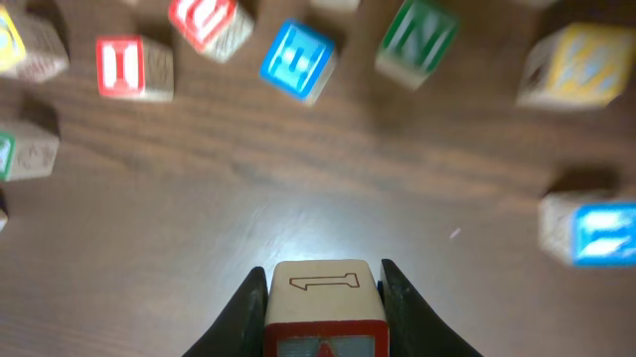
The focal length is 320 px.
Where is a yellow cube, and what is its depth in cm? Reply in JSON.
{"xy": [579, 60], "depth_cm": 14.9}
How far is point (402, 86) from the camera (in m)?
0.192
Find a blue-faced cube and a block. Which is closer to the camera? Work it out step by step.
Blue-faced cube: at (299, 64), depth ~ 17.0 cm
Block: at (325, 318), depth ~ 6.4 cm
Comparison: 6.4 < 17.0
Closer to the camera: block
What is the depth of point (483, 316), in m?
0.201
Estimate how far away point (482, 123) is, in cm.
18.7
